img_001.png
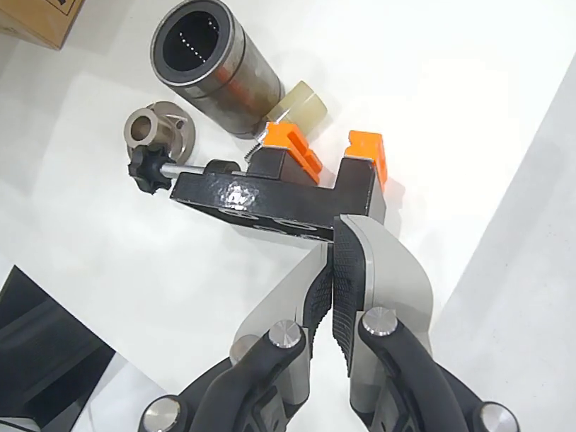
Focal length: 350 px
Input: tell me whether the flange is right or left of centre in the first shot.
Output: Left
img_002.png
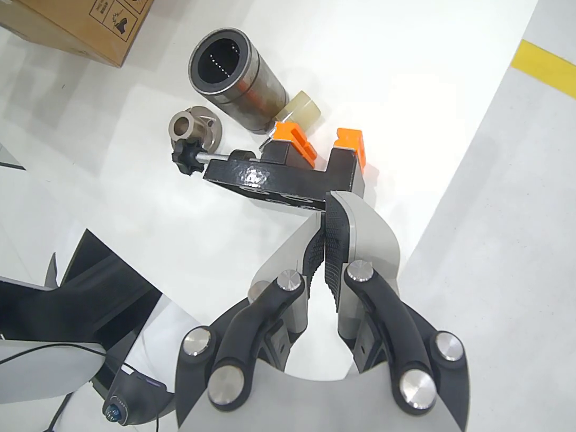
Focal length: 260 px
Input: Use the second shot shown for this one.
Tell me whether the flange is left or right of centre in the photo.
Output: Left
